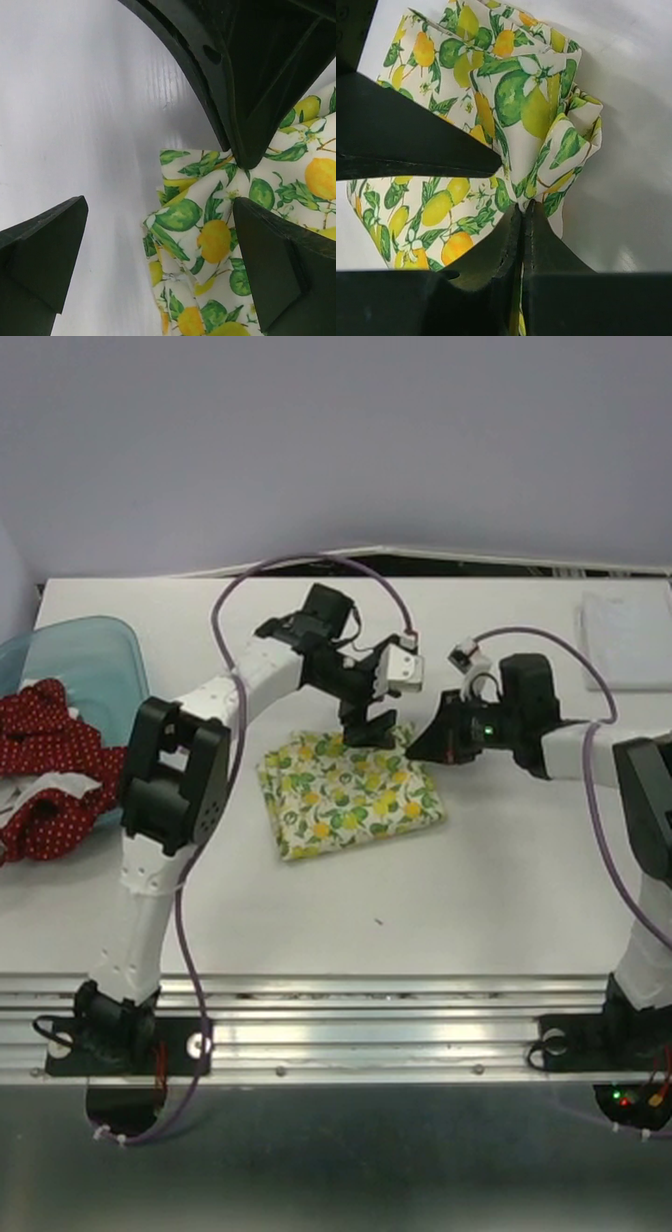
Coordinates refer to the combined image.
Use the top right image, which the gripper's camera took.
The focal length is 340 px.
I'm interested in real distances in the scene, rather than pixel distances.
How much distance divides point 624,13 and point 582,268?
0.464ft

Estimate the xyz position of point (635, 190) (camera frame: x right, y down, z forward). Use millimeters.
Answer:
(63, 11, 157)

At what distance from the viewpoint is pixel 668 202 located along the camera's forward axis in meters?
0.146

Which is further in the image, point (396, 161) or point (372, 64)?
point (372, 64)

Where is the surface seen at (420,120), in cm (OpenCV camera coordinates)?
(-3.7, -2.1, 15.7)

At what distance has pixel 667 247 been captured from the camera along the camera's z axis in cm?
14.5

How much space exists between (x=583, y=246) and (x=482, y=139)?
0.080 m

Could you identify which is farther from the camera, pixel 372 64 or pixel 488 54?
pixel 372 64

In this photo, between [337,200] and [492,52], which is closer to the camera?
[492,52]

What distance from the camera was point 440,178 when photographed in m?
0.210

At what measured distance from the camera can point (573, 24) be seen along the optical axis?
18.9cm

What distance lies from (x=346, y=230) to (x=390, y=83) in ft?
0.636

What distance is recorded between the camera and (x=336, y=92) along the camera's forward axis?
0.477 feet

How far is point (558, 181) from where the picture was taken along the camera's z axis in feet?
0.450

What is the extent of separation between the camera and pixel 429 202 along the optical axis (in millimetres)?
211

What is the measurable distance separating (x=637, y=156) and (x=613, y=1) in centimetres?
8.3

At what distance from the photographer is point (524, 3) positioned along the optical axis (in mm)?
217
